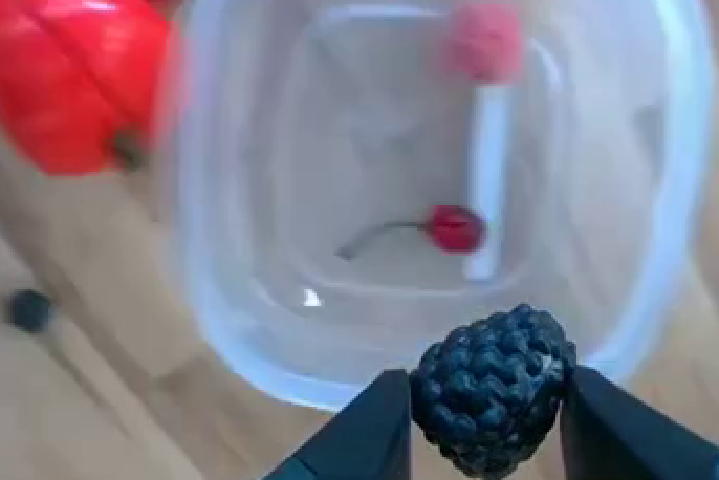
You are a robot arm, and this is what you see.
1. Suppose the cherry at (460,229) is rotated so it points at the tupperware at (212,219). Does it then point right or left in the camera's view?
left
2. To centre the small dark bumpy berry at (493,384) by extending the frame, which side should I extend, left or right?
right
3. Would cropping away the right half of this picture keep the tupperware at (212,219) in view?
yes
4. To back away from the small dark bumpy berry at (493,384), should the gripper move toward the right or left side of the image?
left
5. Compared with the cherry at (460,229), does the small dark bumpy berry at (493,384) have more room between it and the photo's bottom edge?
no
6. Would the cherry at (460,229) take up less of the picture if it were relocated to the small dark bumpy berry at (493,384)'s position?
no
